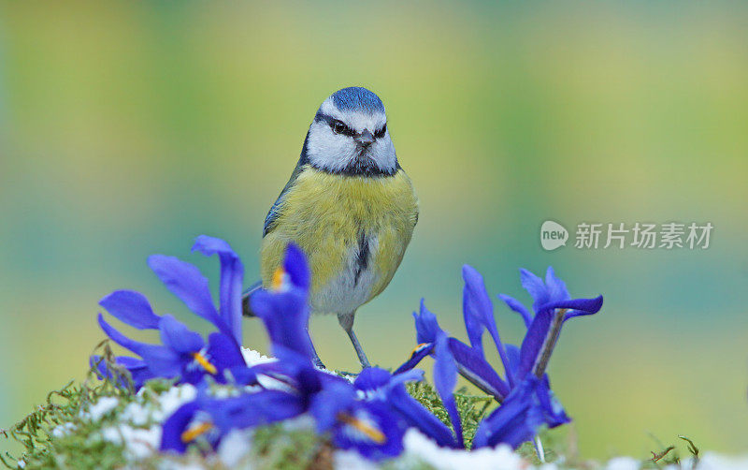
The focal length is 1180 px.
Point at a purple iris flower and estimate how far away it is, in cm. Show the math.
Position in the image: (513, 359)
Edges: (474, 445), (549, 269)
Size in pixels = sqrt((549 - 474)^2 + (445 - 269)^2) = 191 px
True size: about 6.2 cm
Distance from the camera = focal length * true size / size in pixels = 1180 * 6.2 / 191 = 38.3 cm
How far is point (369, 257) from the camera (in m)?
0.579
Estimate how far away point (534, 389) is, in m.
0.367
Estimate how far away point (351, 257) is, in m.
0.573
